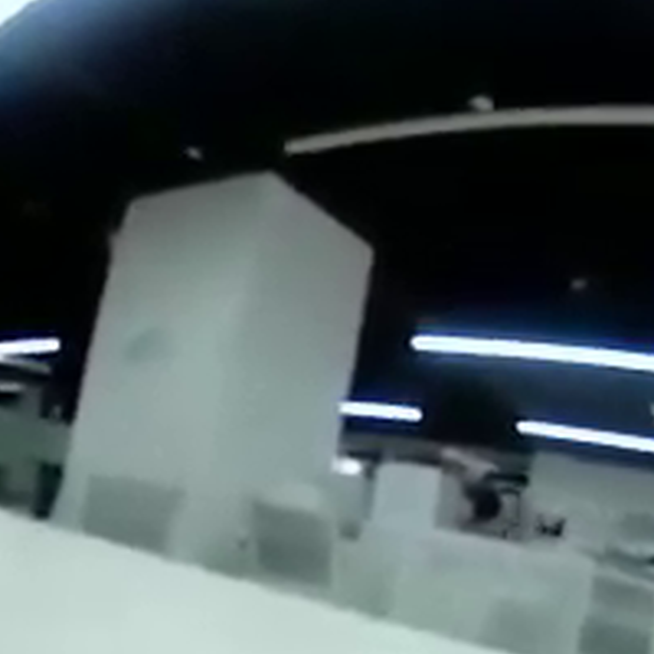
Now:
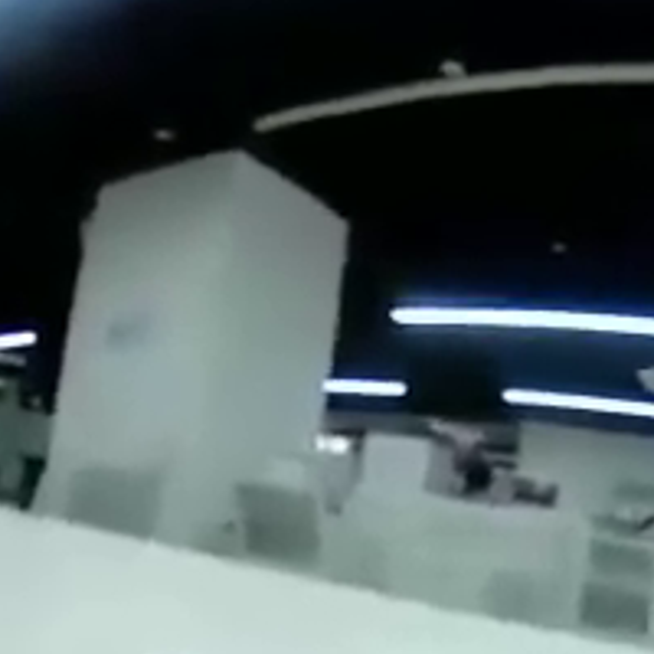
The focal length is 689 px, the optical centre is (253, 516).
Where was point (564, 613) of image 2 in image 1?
[565, 646]
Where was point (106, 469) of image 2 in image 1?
[123, 481]
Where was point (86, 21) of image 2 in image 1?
[124, 36]
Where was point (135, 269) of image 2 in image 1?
[161, 284]
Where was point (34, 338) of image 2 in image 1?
[57, 345]
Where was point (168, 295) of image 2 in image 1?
[191, 313]
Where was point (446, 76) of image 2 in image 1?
[474, 111]
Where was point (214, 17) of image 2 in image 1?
[250, 40]
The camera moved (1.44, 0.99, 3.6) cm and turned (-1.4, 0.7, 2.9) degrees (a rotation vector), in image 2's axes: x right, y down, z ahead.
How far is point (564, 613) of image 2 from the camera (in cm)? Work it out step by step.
In image 1: (565, 646)
Lens distortion: too large to triangulate
Estimated depth ≈ 101.7 cm
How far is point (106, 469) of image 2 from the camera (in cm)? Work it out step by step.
In image 1: (123, 481)
Lens distortion: small
Without the rotation = (123, 481) rotated by (1.4, -0.7, -2.9) degrees = (112, 471)
Shift in x = 112 - 106 = 6 px, too small to triangulate
Estimated depth ≈ 325.0 cm
